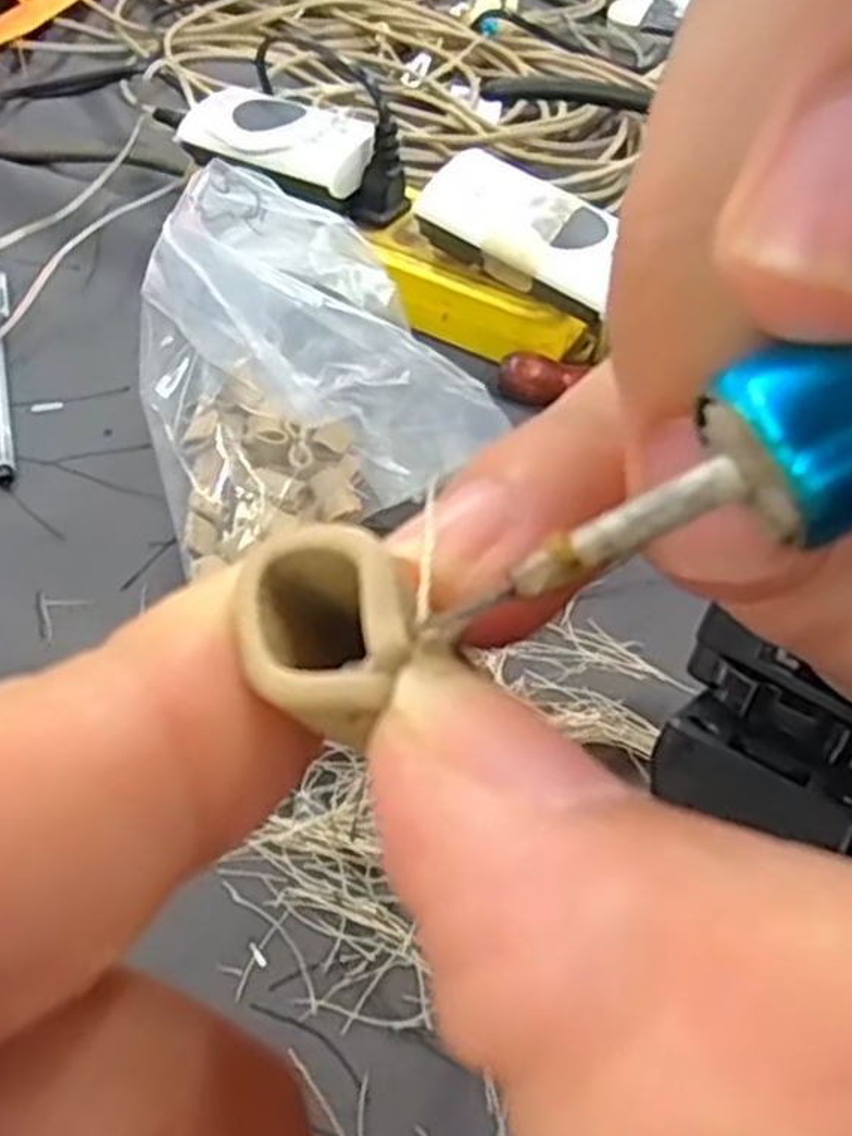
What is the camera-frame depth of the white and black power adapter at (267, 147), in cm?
46.9
